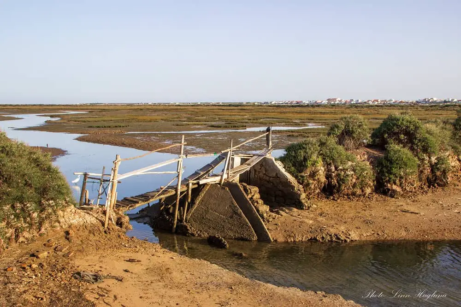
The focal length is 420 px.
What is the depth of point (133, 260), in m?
8.625
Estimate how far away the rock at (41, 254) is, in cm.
807.0
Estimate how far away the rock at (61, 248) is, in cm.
851.6
